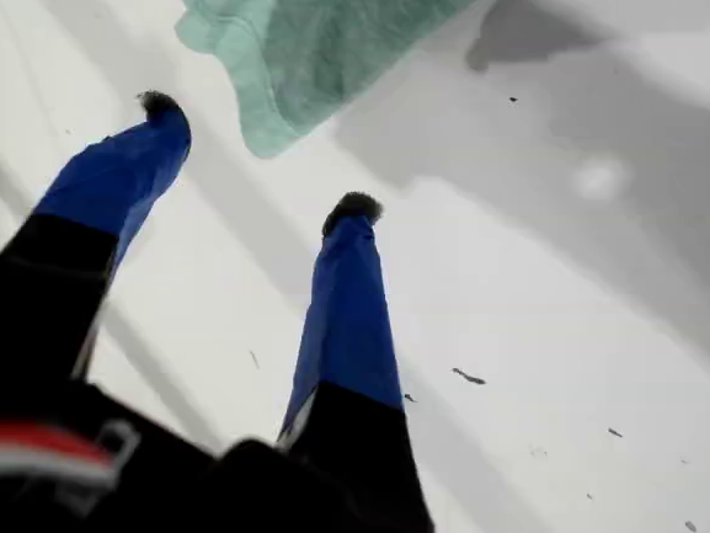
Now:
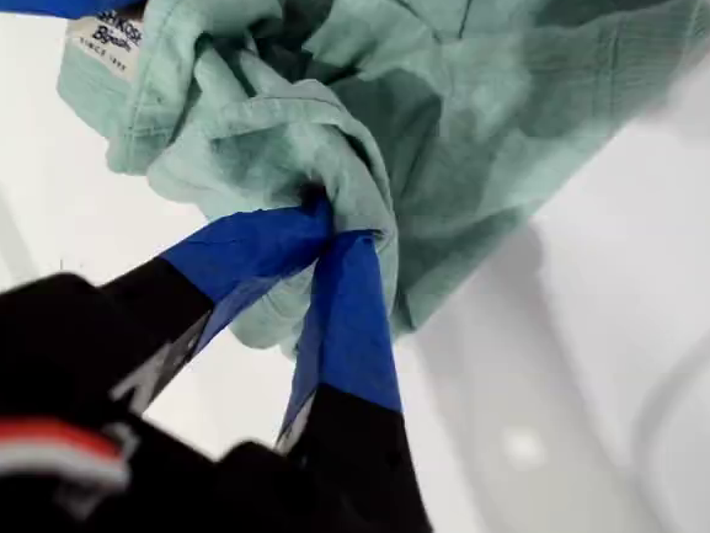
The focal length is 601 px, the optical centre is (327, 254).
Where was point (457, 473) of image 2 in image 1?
out of view
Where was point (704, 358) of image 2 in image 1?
out of view
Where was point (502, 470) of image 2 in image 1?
out of view
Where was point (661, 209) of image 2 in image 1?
out of view
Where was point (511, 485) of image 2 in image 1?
out of view
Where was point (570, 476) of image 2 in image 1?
out of view
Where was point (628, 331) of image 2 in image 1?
out of view
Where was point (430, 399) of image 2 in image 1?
out of view
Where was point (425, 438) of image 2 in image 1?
out of view
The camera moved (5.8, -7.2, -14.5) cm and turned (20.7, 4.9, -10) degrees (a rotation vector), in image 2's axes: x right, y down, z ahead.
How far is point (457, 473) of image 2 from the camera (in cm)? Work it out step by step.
Match in image 1: out of view, so can't triangulate
Estimated depth ≈ 26.2 cm
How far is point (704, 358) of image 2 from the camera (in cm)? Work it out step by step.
Match in image 1: out of view, so can't triangulate
Estimated depth ≈ 20.7 cm
